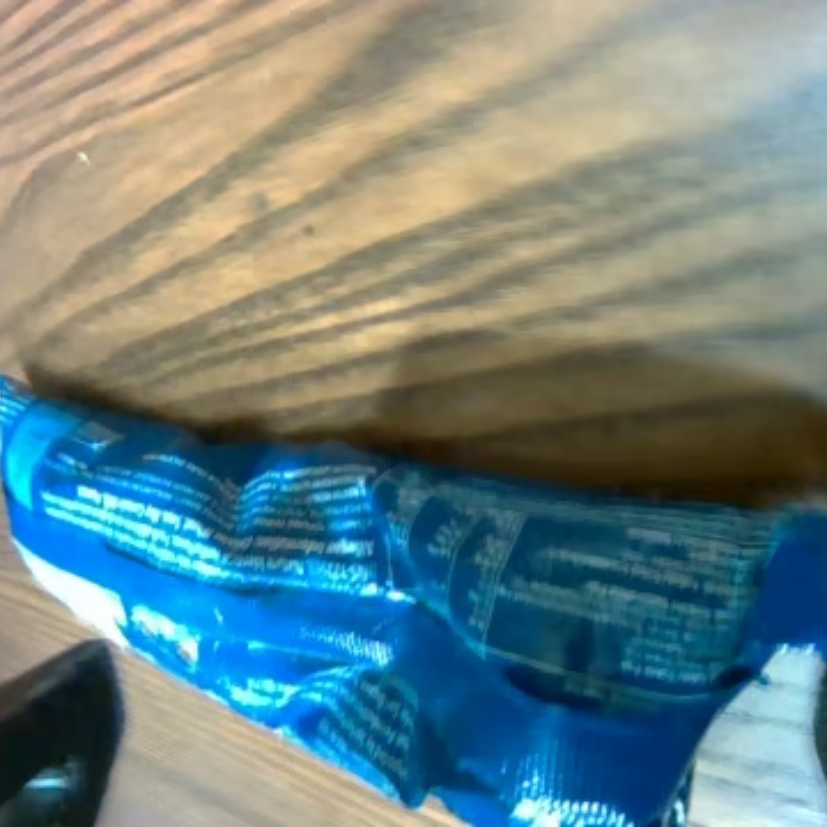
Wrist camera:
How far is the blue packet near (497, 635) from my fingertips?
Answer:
Distance is 8 mm.
